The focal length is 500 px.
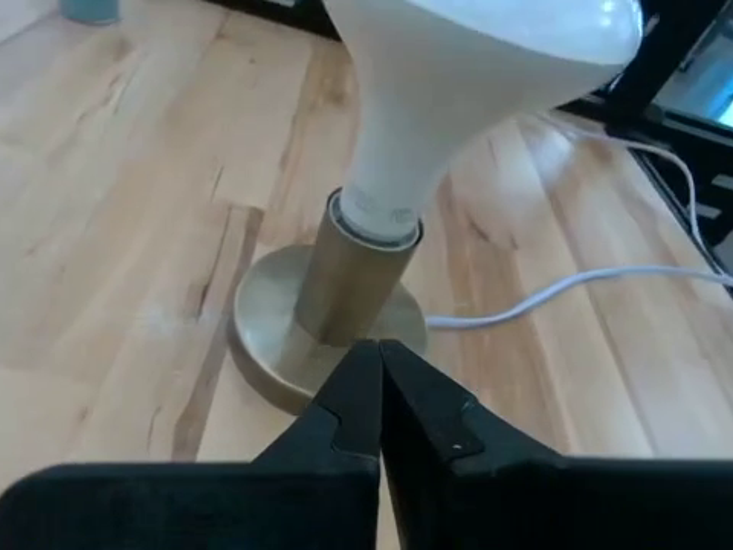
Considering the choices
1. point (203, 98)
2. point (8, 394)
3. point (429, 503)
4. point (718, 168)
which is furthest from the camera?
point (718, 168)

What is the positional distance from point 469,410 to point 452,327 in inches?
8.25

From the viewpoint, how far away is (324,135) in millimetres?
386

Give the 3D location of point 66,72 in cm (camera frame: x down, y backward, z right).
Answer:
(-14.5, -34.0, -21.6)

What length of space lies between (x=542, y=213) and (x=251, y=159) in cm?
23.1

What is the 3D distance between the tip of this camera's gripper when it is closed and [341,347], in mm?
116

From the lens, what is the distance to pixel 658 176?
528mm

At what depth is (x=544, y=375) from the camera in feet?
0.904

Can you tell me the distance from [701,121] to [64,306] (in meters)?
0.708

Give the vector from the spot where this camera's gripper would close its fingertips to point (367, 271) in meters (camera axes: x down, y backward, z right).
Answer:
(-0.022, -0.081, -0.003)

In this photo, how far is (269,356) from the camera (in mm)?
209

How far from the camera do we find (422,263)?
31.2 centimetres

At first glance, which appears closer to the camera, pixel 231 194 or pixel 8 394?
pixel 8 394

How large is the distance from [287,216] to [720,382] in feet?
0.940

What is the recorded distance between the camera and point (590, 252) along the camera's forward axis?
1.254 ft

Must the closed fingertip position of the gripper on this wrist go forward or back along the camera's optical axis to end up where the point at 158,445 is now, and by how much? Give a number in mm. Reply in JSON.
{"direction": "forward", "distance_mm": 74}

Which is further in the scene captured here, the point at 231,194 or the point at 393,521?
the point at 231,194

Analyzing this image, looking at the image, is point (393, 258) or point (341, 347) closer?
point (393, 258)

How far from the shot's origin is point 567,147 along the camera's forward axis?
0.517 metres

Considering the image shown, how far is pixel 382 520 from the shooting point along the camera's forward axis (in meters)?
0.192

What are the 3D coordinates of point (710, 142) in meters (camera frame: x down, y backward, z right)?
(-0.155, -0.603, 0.402)

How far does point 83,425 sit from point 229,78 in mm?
314

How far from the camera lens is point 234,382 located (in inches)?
8.39

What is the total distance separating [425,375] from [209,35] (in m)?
0.462

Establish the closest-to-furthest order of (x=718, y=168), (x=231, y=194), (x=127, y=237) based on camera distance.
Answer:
(x=127, y=237), (x=231, y=194), (x=718, y=168)

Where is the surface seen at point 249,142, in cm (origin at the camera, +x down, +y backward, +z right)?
(-9.4, -34.8, -8.4)

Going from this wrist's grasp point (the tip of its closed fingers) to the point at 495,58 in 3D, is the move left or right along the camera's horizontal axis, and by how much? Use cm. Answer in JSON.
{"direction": "right", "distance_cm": 2.6}
